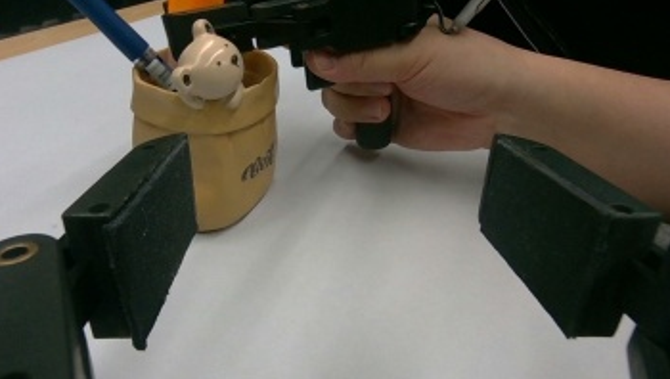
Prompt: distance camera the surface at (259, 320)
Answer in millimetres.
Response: 186

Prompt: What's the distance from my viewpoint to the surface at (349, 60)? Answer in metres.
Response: 0.217

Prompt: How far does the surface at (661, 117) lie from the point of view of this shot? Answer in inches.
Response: 9.7

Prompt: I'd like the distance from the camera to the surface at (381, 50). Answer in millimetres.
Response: 217

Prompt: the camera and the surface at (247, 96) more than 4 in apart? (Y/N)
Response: Y.

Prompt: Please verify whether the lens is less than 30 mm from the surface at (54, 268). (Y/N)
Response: N.

